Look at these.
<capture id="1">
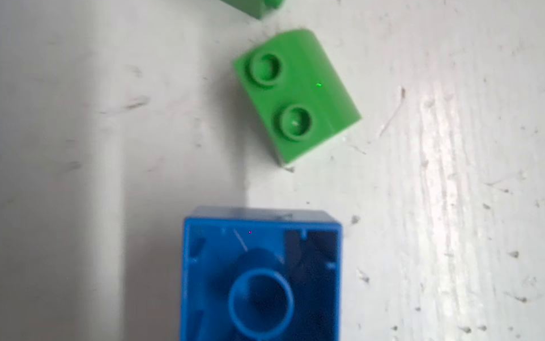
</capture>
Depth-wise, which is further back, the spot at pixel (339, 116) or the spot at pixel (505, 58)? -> the spot at pixel (505, 58)
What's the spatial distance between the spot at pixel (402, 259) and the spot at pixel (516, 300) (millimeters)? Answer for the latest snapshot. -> approximately 39 mm
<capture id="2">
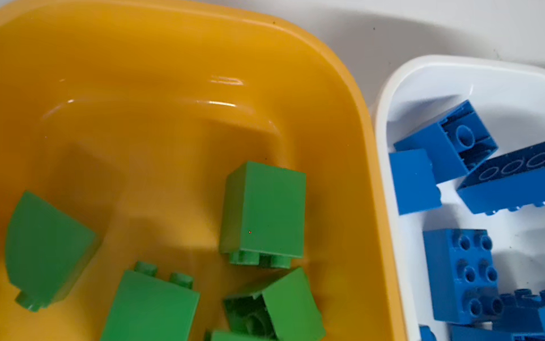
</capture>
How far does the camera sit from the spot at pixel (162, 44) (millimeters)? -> approximately 167 mm
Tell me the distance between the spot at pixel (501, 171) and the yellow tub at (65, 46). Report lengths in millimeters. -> approximately 253 mm
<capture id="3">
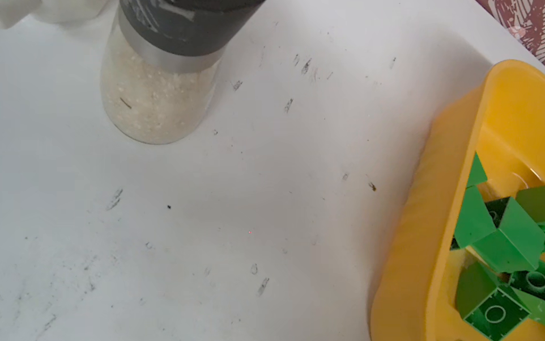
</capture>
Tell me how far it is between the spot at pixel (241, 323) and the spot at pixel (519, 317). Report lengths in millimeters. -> approximately 189 mm
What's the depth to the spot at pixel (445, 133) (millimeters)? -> approximately 285 mm
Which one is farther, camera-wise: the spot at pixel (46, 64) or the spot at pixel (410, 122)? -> the spot at pixel (410, 122)
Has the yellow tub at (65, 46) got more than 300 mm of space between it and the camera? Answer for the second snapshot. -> no
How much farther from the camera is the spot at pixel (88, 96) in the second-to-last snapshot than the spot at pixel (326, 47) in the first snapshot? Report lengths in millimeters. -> 49 mm
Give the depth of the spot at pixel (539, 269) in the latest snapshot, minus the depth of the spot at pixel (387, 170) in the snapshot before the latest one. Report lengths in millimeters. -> 139 mm
